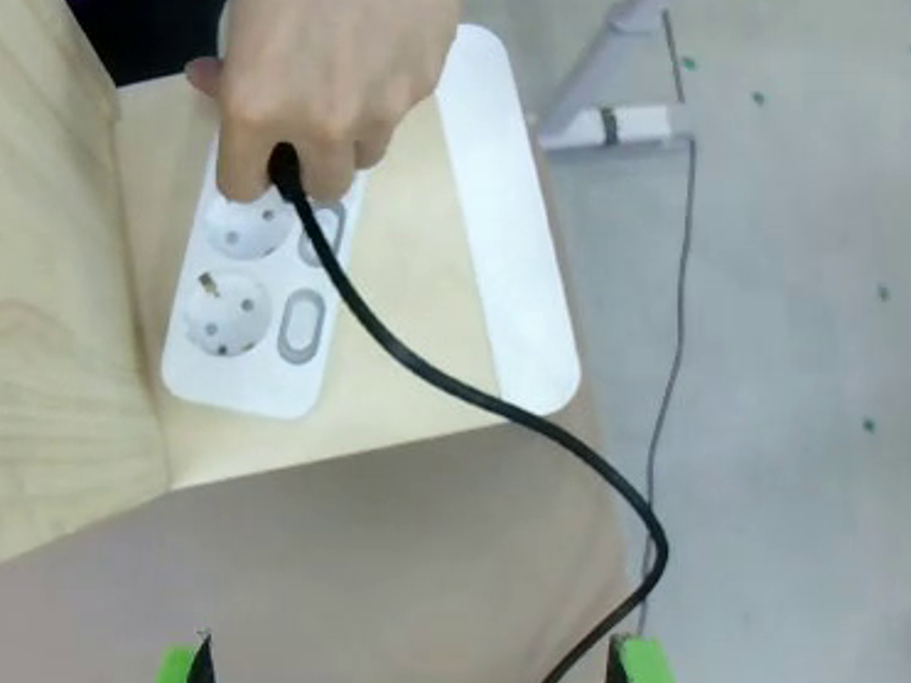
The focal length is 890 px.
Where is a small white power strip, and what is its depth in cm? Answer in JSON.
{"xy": [256, 305], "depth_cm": 37.0}
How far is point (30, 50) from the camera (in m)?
0.267
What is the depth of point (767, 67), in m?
1.421
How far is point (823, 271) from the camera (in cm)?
142.9
